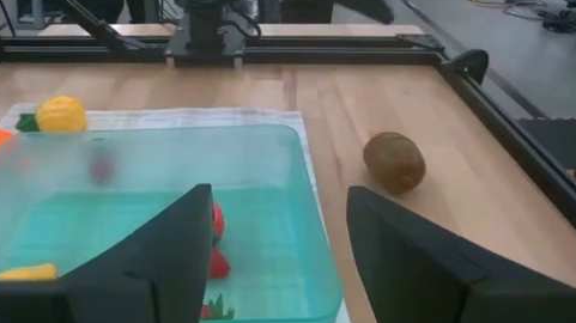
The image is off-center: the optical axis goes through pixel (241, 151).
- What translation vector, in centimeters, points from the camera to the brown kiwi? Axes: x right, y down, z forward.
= [14.3, 1.0, 35.9]
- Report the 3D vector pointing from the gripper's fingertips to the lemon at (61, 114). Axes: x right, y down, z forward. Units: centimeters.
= [-20.6, -5.7, 31.9]
